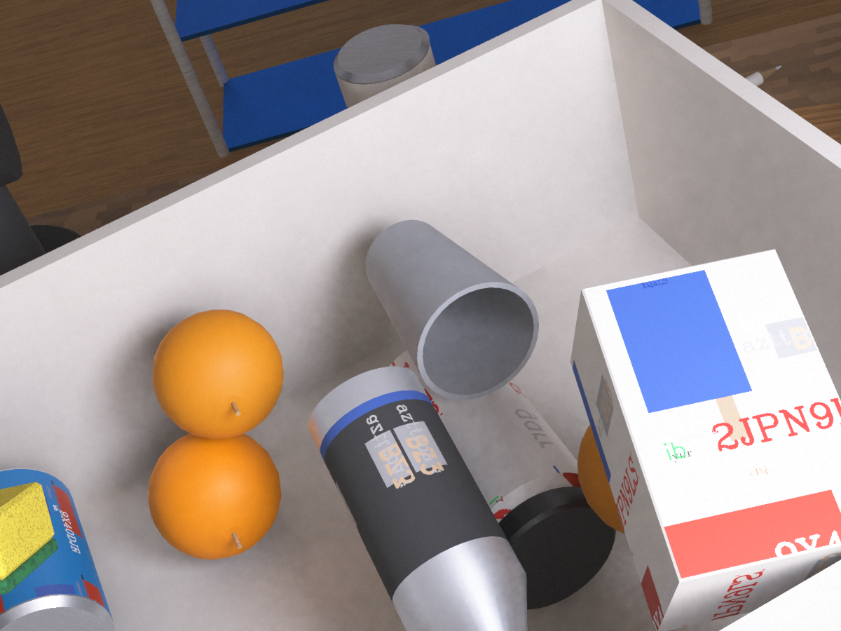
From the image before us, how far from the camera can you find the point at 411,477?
1.907 feet

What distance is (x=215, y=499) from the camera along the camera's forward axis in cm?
68.0

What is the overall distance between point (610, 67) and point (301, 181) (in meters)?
0.201

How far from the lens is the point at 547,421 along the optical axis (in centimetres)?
74.2

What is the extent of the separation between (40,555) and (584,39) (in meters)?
0.416

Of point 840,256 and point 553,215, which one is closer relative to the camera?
point 840,256

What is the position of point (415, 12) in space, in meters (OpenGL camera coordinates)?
(-0.009, 0.598, -2.528)

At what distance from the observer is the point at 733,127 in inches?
26.05

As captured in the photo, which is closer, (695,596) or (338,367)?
(695,596)

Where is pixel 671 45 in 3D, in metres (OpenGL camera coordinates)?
(0.134, 0.144, -0.686)

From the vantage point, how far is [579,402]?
74.5cm

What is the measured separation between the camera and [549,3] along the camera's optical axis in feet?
7.912

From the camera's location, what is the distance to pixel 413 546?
56.7 centimetres

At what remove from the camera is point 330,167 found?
2.375ft

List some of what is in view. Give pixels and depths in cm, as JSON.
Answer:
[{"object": "cup", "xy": [466, 329], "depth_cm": 69.8}]

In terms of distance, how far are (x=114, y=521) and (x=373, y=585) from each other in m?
0.179

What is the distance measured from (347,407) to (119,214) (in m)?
0.470

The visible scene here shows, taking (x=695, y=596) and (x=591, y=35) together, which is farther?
(x=591, y=35)
